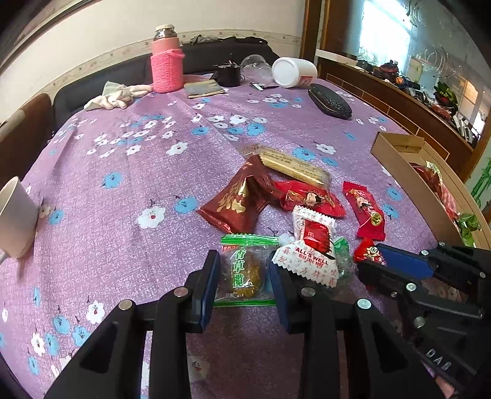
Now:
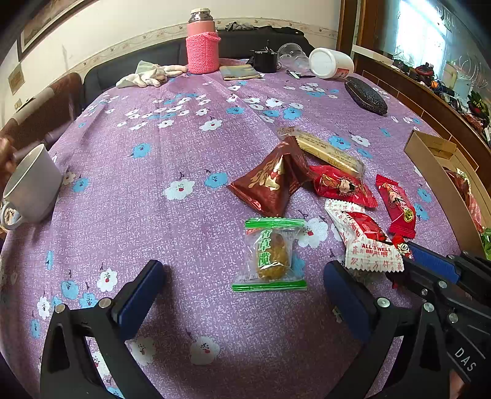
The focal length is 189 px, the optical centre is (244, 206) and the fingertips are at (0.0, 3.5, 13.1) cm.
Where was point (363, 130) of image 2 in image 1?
[328, 137]
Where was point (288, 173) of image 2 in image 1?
[253, 194]
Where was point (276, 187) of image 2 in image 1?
[242, 209]
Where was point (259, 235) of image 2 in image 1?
[234, 254]
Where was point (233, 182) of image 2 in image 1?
[203, 207]
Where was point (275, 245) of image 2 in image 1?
[249, 265]
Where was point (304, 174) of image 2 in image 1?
[269, 194]
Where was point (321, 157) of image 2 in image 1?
[286, 173]
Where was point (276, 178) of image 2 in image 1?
[241, 200]
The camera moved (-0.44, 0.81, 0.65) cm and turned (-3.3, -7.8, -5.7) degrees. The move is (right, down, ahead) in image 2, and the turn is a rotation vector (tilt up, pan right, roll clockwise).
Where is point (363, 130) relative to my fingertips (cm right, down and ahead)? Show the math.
Same point in image 1: (328, 137)
Lens distortion: too large to triangulate
Depth by eye: about 21.6 cm
Right of the camera: about 17.1 cm
Down from the camera: about -10.9 cm
Offset = (right, down, depth) - fingertips = (17.1, -10.9, 21.6) - (0.0, 3.5, 13.1) = (17.1, -14.4, 8.5) cm
Between the fingers? no
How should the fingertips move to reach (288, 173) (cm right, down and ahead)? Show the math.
Same point in image 1: (253, 194)
Lens distortion: small
Without the rotation = (253, 194) rotated by (3.3, 7.8, 5.7) degrees = (281, 185)
Disparity in y = 185 - 173 = 12 px
Pixels from centre = 185 - 206 = -21 px
Depth = (focal length * move down - pixels from centre * move ahead) / disparity = (189 * 0.81 - (-21) * 0.65) / 12 = (153.09 - (-13.65)) / 12 = 166.74 / 12 = 13.9 cm
Right of the camera = (x - centre x) * depth / focal length = (288 - 244) * 13.9 / 189 = 3.2 cm
Down from the camera = (y - centre y) * depth / focal length = (173 - 206) * 13.9 / 189 = -2.4 cm
Offset = (right, down, depth) - fingertips = (3.2, -2.4, 13.9) - (0.0, 3.5, 13.1) = (3.2, -5.9, 0.8) cm
Between the fingers? no
